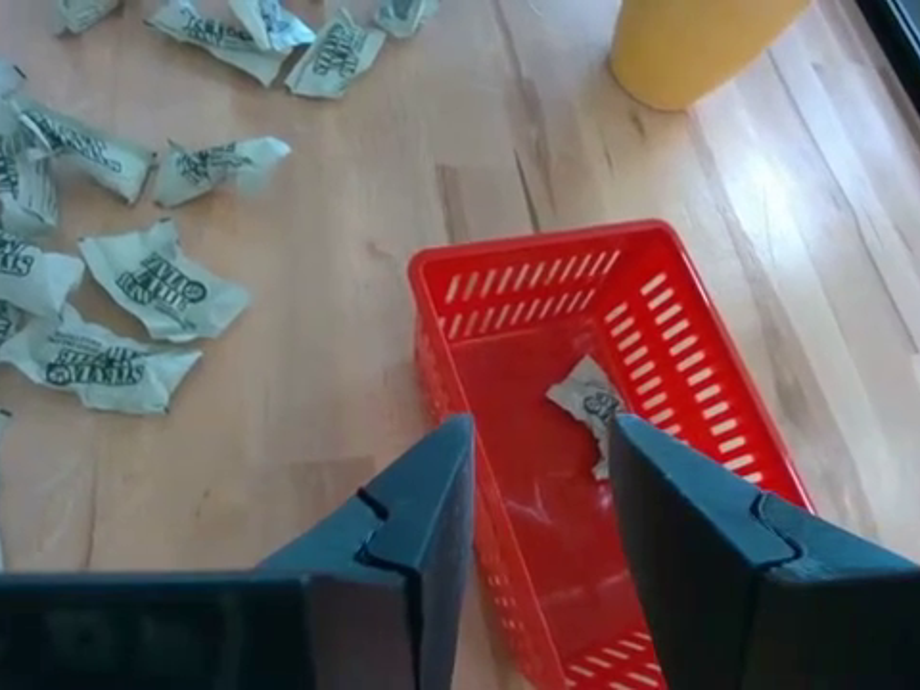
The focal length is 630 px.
Which is nearer the gripper, the green-and-white packet at (340, 56) or the red basket at (541, 299)? the red basket
